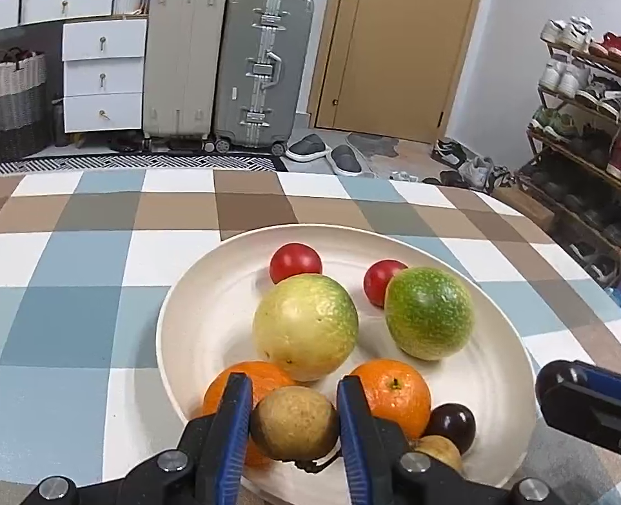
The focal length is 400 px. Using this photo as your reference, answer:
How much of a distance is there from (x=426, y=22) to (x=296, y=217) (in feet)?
8.205

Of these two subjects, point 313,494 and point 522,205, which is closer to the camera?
point 313,494

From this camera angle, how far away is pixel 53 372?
0.166m

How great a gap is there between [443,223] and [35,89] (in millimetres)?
1815

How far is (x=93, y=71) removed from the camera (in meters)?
1.400

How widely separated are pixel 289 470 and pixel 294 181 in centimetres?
32.1

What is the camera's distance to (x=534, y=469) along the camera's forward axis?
161mm

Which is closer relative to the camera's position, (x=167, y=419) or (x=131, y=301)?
(x=167, y=419)

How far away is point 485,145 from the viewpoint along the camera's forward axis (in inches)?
95.59

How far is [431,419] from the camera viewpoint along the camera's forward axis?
6.40 inches

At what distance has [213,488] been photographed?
0.068 meters

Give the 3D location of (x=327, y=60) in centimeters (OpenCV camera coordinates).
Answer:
(10.8, -115.3, 218.6)

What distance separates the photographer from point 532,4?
183.0 centimetres

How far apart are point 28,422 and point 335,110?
247.1cm

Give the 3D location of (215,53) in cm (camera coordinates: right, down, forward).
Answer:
(-39.4, -85.5, 151.4)

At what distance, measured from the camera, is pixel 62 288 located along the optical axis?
22.0 centimetres

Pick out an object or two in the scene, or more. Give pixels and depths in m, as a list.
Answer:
- tan wooden door [402,8]: 2.113 m
- small tan-brown round fruit [296,422]: 0.101 m
- round cream plate [189,330]: 0.197 m
- wooden shoe rack [616,128]: 1.282 m
